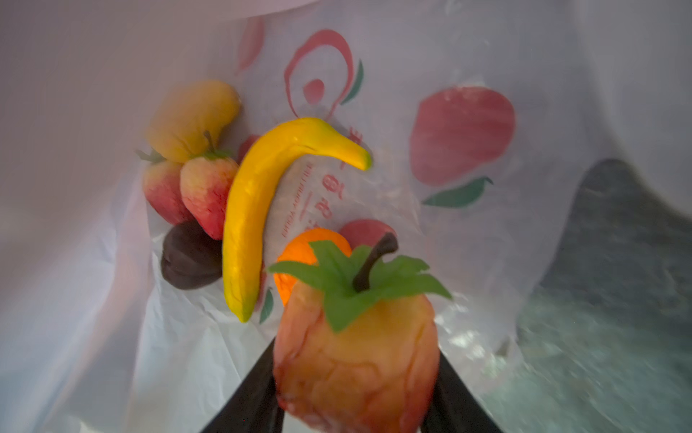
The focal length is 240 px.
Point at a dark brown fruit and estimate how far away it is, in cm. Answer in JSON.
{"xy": [187, 258], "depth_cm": 21.4}
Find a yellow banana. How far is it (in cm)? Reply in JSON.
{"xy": [254, 209], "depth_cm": 20.2}
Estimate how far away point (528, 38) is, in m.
0.123
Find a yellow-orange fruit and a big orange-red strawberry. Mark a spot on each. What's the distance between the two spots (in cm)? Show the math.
Yellow-orange fruit: pixel (191, 116), depth ≈ 20.7 cm
Big orange-red strawberry: pixel (359, 378), depth ≈ 5.9 cm
Gap in the image plane ≈ 17.8 cm
Depth gap = 20.7 − 5.9 = 14.8 cm
Total distance = √(gap in the image plane² + depth gap²) = √(17.8² + 14.8²) = 23.1 cm
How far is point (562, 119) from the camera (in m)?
0.119
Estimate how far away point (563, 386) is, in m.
0.127
